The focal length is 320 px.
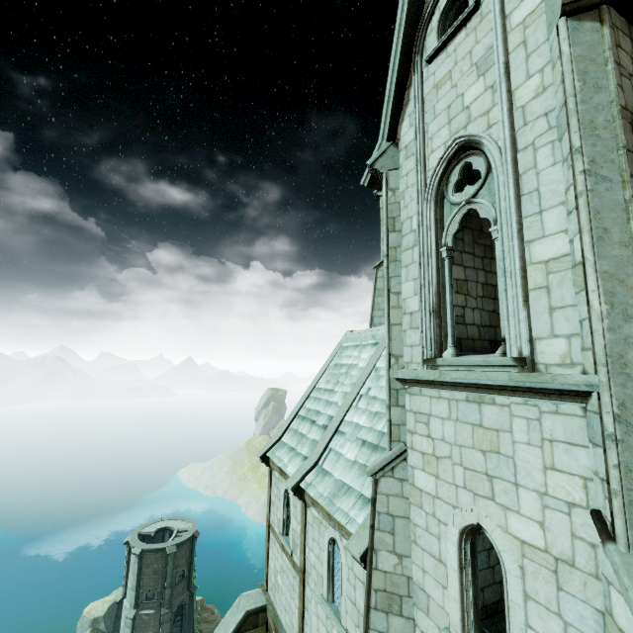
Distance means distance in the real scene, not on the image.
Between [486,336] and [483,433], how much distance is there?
11.1 feet

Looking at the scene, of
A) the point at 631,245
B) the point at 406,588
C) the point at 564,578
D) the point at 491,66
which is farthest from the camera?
the point at 406,588

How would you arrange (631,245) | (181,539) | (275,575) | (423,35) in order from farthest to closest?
(181,539), (275,575), (423,35), (631,245)

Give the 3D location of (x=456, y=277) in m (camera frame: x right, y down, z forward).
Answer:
(3.36, -0.94, 7.60)

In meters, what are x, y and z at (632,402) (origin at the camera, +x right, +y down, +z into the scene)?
(3.40, 0.92, 3.40)

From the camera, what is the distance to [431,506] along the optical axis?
230 inches

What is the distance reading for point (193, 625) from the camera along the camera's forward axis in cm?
3381

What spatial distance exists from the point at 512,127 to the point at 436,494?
6288 millimetres

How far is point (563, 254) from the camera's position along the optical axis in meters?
4.16

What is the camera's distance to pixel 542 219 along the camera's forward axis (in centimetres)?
444

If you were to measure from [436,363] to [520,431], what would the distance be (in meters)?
1.73

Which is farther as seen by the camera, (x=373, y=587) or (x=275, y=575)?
(x=275, y=575)

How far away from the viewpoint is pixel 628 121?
14.2ft

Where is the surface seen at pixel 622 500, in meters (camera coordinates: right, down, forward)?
(3.18, 1.91, 3.28)

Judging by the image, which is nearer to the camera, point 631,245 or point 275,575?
point 631,245

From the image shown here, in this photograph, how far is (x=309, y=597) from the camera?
10.2m

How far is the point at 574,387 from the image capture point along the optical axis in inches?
149

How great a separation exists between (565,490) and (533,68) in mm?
5931

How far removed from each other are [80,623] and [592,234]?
52.6 meters

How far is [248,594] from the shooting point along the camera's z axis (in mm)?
13539

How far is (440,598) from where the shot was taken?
18.1ft

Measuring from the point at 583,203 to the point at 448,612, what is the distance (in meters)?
6.62
